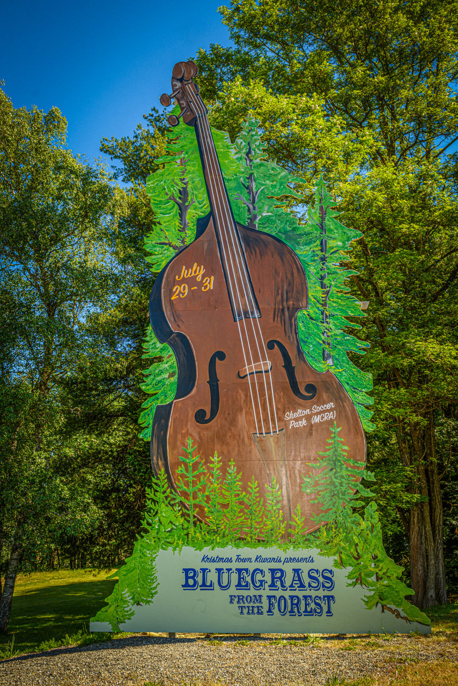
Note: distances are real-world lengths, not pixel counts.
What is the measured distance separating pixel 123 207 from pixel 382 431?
889 cm

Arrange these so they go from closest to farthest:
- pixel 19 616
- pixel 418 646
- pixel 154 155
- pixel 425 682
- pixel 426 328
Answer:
pixel 425 682
pixel 418 646
pixel 426 328
pixel 19 616
pixel 154 155

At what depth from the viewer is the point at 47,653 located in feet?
18.5

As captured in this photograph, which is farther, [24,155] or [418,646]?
[24,155]

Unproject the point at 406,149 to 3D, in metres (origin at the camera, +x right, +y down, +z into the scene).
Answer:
(4.94, -5.41, 12.76)

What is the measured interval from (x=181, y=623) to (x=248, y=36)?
1463 centimetres

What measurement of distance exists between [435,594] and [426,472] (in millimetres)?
2648

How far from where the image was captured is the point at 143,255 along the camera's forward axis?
1242 centimetres

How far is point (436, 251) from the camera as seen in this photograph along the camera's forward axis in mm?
11109

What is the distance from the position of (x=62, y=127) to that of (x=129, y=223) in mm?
3094

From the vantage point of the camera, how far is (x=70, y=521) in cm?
917

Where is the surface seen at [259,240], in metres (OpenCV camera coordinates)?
(0.49, -1.65, 7.36)

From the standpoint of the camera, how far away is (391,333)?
33.7 ft

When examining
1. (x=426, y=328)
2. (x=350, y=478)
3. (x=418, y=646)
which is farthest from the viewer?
(x=426, y=328)

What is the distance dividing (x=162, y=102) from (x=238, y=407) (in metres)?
5.50

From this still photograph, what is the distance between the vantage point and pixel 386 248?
38.1 feet

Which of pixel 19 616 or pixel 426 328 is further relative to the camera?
pixel 19 616

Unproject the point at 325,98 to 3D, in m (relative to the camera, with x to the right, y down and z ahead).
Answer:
(2.72, -6.88, 12.88)

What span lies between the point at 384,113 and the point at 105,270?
8.69 metres

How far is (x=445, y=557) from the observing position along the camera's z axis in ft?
45.2

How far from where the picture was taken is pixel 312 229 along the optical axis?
7.59 metres

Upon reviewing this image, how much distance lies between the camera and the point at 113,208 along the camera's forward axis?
12.4m

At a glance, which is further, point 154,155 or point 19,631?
point 154,155
